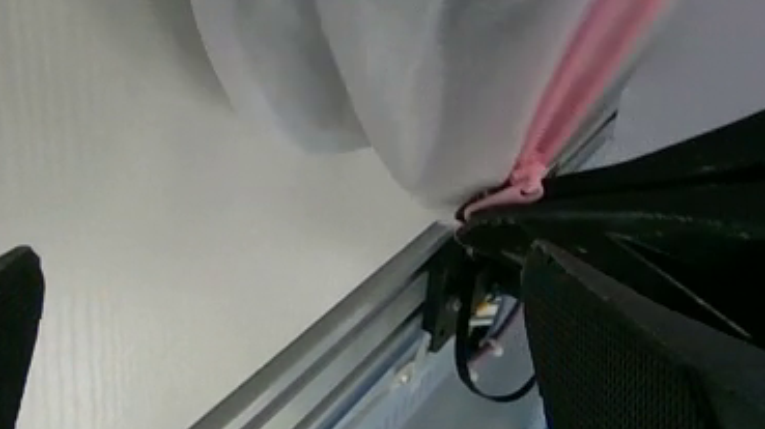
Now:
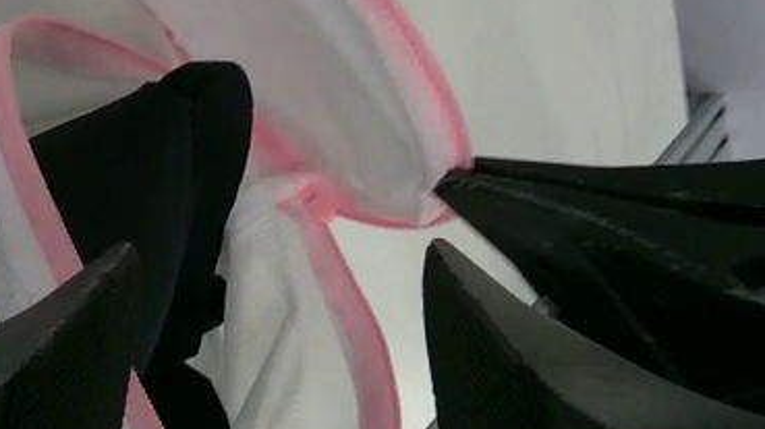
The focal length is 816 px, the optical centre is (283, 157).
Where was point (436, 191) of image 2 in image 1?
moved
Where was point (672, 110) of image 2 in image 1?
hidden
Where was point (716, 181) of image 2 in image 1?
moved
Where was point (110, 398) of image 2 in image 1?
on the gripper
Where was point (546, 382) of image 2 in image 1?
on the gripper
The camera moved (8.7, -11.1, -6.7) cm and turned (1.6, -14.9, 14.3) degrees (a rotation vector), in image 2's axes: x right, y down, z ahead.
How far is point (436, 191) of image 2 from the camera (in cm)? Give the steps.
Match in image 1: it moved, so can't triangulate
Depth ≈ 22.0 cm
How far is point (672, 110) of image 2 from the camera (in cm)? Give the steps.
Match in image 1: hidden, so can't triangulate
Depth ≈ 67.2 cm
